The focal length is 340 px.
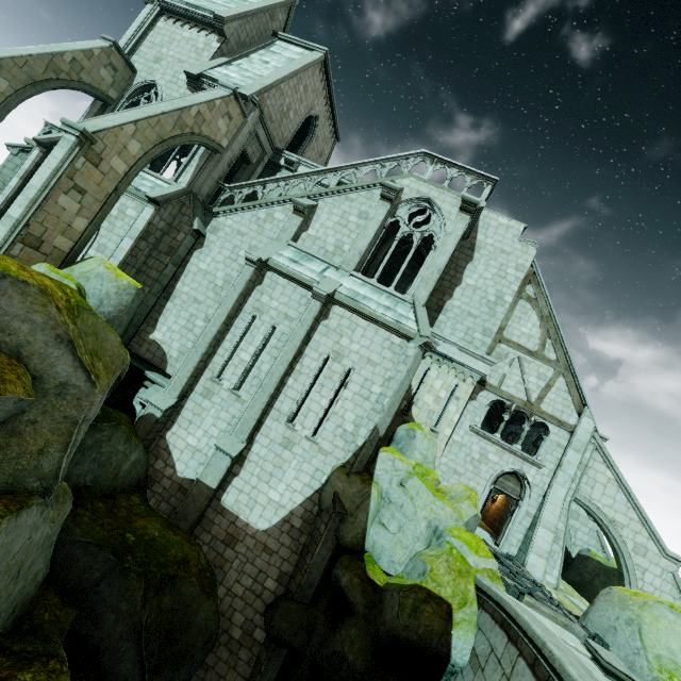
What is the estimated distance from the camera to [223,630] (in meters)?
10.8

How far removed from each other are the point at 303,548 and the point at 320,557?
659 millimetres

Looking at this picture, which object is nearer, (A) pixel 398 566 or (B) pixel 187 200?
(A) pixel 398 566

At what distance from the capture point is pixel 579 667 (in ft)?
17.0

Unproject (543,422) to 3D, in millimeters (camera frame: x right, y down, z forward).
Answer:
(9213, 3748, 15477)

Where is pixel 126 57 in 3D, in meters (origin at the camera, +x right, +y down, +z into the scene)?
(-10.48, -13.81, 16.64)

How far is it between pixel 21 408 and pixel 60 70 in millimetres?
17624

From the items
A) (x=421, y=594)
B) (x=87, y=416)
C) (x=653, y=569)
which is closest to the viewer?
(x=87, y=416)

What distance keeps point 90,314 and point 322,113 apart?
20912 millimetres

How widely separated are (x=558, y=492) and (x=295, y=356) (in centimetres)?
1268

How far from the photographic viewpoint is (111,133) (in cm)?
1115

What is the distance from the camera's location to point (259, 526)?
460 inches

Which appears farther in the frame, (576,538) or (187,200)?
(576,538)

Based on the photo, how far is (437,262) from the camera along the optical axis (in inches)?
544

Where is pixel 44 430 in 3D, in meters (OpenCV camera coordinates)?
(-4.98, 1.51, 5.72)

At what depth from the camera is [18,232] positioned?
401 inches

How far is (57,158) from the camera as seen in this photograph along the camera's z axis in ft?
34.0

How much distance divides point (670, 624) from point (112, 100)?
29131 millimetres

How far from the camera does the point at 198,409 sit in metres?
13.0

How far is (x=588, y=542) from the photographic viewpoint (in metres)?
18.4

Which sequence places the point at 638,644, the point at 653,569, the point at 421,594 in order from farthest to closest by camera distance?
the point at 653,569, the point at 638,644, the point at 421,594

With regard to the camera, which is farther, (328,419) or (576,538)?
(576,538)

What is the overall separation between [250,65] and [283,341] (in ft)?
49.6
